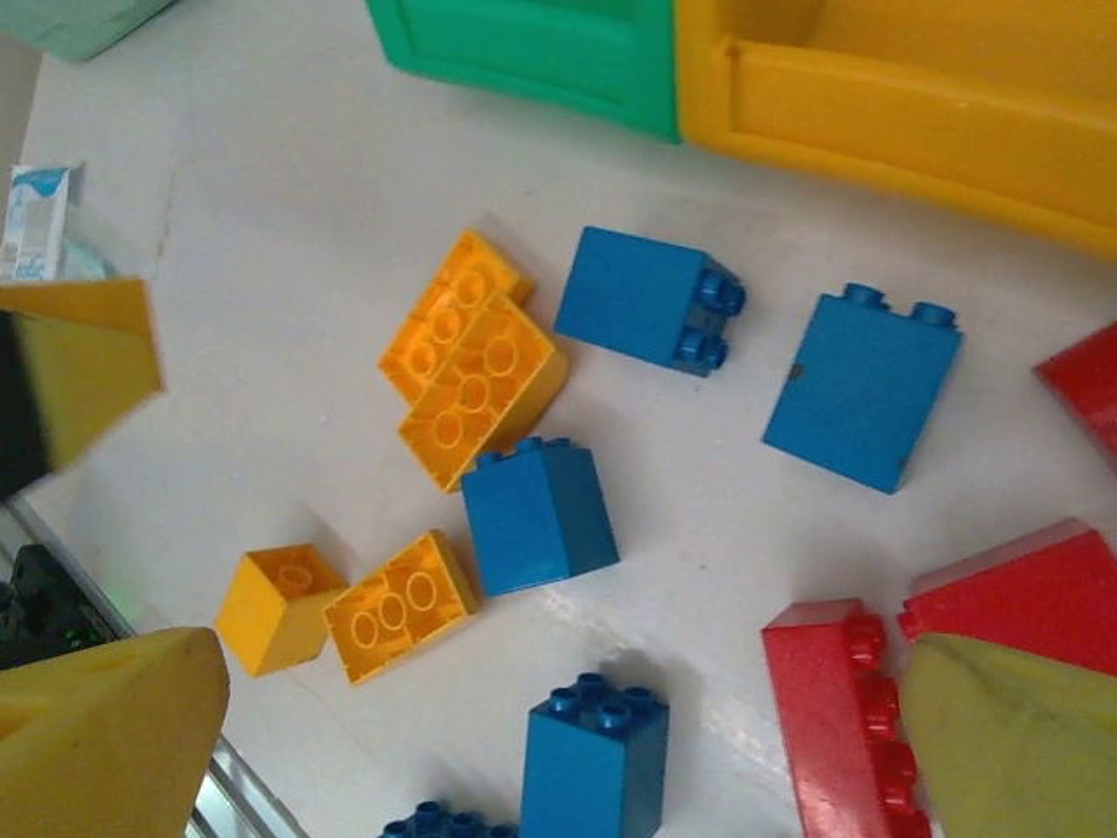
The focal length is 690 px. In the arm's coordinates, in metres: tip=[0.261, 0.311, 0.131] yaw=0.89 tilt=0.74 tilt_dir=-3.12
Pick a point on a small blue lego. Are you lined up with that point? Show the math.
Small blue lego: pixel (536, 514)
Spot straight below the gripper: (773, 562)
Offset right in the image ≈ -0.061 m
Offset up in the image ≈ 0.013 m
Image right, in the arm's axes = (cos(yaw), sin(yaw)) = (cos(0.89), sin(0.89)) = (0.629, 0.777)
Image up, in the arm's axes = (-sin(yaw), cos(yaw)) = (-0.777, 0.629)
Move = offset right · image right + offset up · image up = -0.061 · (0.629, 0.777) + 0.013 · (-0.777, 0.629) = (-0.048, -0.039) m
Target = tip + move = (0.261, 0.311) + (-0.048, -0.039) = (0.213, 0.272) m
Distance to move = √((-0.048)² + (-0.039)²) = 0.062 m
Lined up (within 0.02 m)? 0.062 ≥ 0.02, so no
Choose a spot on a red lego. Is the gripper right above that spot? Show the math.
Red lego: pixel (824, 646)
Spot straight below the gripper: (773, 562)
Offset right in the image ≈ 0.019 m
Offset up in the image ≈ -0.014 m
Image right, in the arm's axes = (cos(yaw), sin(yaw)) = (cos(0.89), sin(0.89)) = (0.629, 0.777)
Image up, in the arm's axes = (-sin(yaw), cos(yaw)) = (-0.777, 0.629)
Move = offset right · image right + offset up · image up = 0.019 · (0.629, 0.777) + (-0.014) · (-0.777, 0.629) = (0.023, 0.006) m
Target = tip + move = (0.261, 0.311) + (0.023, 0.006) = (0.284, 0.317) m
Distance to move = √(0.023² + 0.006²) = 0.024 m
Lined up (within 0.02 m)? 0.024 ≥ 0.02, so no
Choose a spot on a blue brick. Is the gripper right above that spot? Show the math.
Blue brick: pixel (870, 367)
Spot straight below the gripper: (773, 562)
Offset right in the image ≈ 0.031 m
Offset up in the image ≈ 0.049 m
Image right, in the arm's axes = (cos(yaw), sin(yaw)) = (cos(0.89), sin(0.89)) = (0.629, 0.777)
Image up, in the arm's axes = (-sin(yaw), cos(yaw)) = (-0.777, 0.629)
Move = offset right · image right + offset up · image up = 0.031 · (0.629, 0.777) + 0.049 · (-0.777, 0.629) = (-0.019, 0.055) m
Target = tip + move = (0.261, 0.311) + (-0.019, 0.055) = (0.242, 0.366) m
Distance to move = √((-0.019)² + 0.055²) = 0.058 m
Lined up (within 0.02 m)? 0.058 ≥ 0.02, so no
